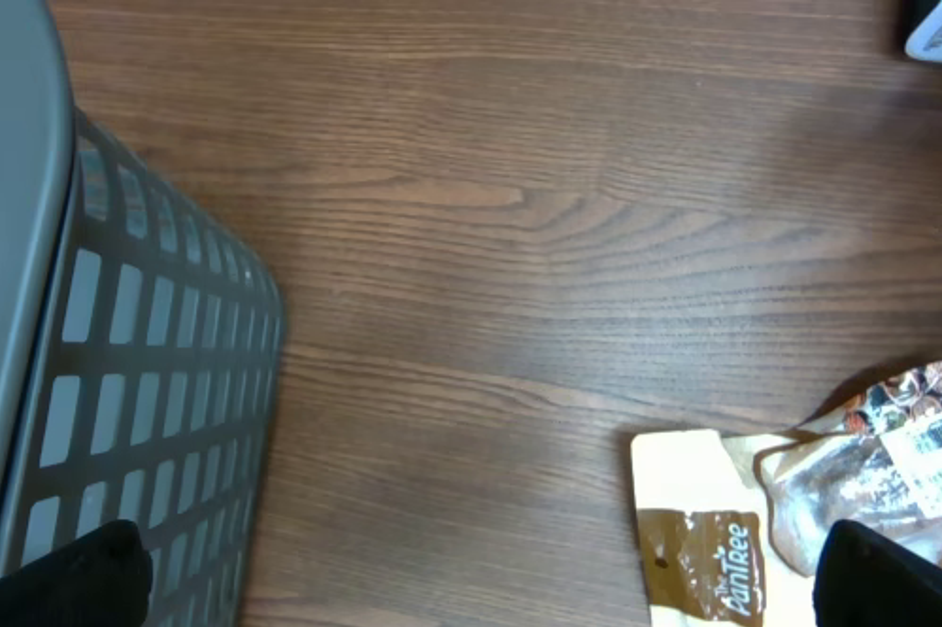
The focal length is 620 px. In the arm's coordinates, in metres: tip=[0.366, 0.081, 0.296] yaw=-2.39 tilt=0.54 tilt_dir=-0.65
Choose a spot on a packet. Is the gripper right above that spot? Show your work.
Packet: pixel (895, 463)
Where the gripper would land: (494, 430)
Gap right in the image ≈ 0.222 m
Gap up in the image ≈ -0.012 m
Image right, in the arm's axes = (cos(yaw), sin(yaw)) = (cos(-2.39), sin(-2.39)) = (-0.731, -0.683)
Image up, in the arm's axes = (-sin(yaw), cos(yaw)) = (0.683, -0.731)
Move = gap right · image right + gap up · image up = 0.222 · (-0.731, -0.683) + (-0.012) · (0.683, -0.731) = (-0.170, -0.143) m
New position = tip + move = (0.366, 0.081) + (-0.170, -0.143) = (0.196, -0.062) m
Length of the move = √((-0.170)² + (-0.143)²) = 0.222 m
Lined up (within 0.02 m)? 0.222 ≥ 0.02, so no
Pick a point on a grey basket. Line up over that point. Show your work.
Grey basket: pixel (102, 327)
Where the gripper would land: (494, 430)
Gap right in the image ≈ -0.113 m
Gap up in the image ≈ 0.044 m
Image right, in the arm's axes = (cos(yaw), sin(yaw)) = (cos(-2.39), sin(-2.39)) = (-0.731, -0.683)
Image up, in the arm's axes = (-sin(yaw), cos(yaw)) = (0.683, -0.731)
Move = gap right · image right + gap up · image up = -0.113 · (-0.731, -0.683) + 0.044 · (0.683, -0.731) = (0.113, 0.045) m
New position = tip + move = (0.366, 0.081) + (0.113, 0.045) = (0.479, 0.126) m
Length of the move = √(0.113² + 0.045²) = 0.122 m
Lined up before the move (within 0.02 m)? 0.122 ≥ 0.02, so no
